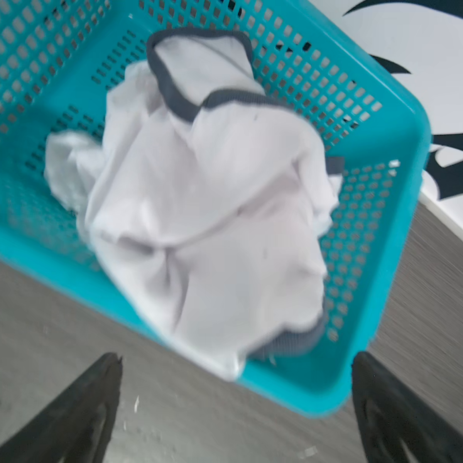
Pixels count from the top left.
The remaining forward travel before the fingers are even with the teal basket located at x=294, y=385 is 48 mm.
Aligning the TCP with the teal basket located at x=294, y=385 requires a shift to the right.
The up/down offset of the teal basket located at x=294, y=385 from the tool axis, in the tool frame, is 81 mm down.
